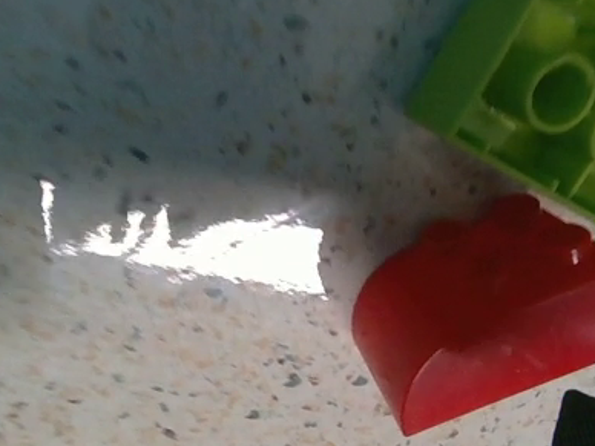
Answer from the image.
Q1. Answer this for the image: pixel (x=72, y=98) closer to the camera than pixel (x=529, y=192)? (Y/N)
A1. Y

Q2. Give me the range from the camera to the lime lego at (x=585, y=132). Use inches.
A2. 4.3 inches

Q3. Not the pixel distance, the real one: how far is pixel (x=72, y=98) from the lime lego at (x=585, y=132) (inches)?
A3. 3.6 inches

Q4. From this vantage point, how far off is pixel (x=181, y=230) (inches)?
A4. 4.7 inches

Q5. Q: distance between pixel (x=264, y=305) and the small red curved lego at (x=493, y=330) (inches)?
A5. 1.9 inches

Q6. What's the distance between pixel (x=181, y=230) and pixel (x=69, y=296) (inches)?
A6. 1.1 inches

